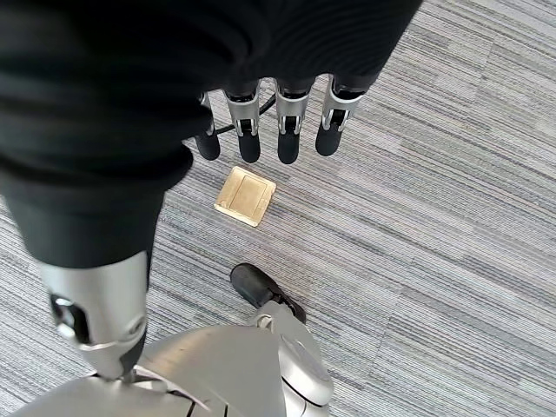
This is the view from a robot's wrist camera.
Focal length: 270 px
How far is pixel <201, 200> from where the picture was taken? about 0.60 metres
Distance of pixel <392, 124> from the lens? about 0.62 metres
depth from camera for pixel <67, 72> about 0.04 metres
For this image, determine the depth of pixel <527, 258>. about 0.59 metres
